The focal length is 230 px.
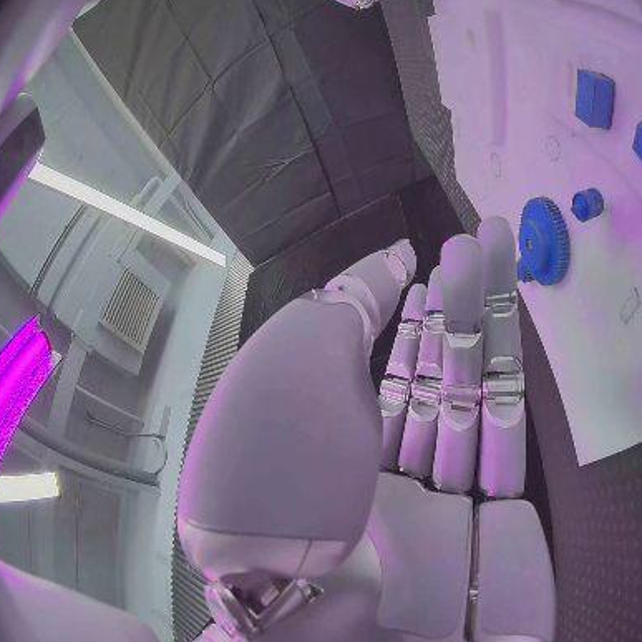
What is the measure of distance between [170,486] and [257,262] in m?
1.37

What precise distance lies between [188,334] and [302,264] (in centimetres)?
107.4

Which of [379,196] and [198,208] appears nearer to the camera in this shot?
[379,196]

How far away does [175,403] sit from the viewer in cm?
141.3

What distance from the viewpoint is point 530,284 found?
17.1 cm

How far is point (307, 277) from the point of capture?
1228 millimetres

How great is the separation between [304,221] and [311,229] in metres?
0.06

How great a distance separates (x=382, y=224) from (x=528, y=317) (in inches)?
37.65

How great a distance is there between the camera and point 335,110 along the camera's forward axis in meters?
0.88

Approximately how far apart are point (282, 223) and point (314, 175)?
13.10 inches

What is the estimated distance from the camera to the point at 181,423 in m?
1.32

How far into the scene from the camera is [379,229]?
1066mm

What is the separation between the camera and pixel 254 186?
117.8 cm

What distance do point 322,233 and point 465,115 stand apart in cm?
117.0

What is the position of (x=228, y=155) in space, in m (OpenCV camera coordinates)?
(-0.503, -0.694, 1.039)

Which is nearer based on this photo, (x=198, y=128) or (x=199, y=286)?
(x=198, y=128)

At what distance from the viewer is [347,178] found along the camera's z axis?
3.675 ft

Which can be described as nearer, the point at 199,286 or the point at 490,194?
the point at 490,194

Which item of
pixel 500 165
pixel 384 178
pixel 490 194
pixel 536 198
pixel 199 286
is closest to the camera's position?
pixel 536 198

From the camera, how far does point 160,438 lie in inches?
53.02

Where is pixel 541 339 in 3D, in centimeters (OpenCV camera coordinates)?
(23.4, 1.2, 16.6)

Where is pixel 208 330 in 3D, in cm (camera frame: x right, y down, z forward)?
(-84.8, 5.0, 159.9)

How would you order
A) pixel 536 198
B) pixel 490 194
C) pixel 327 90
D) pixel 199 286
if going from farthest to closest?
pixel 199 286
pixel 327 90
pixel 490 194
pixel 536 198
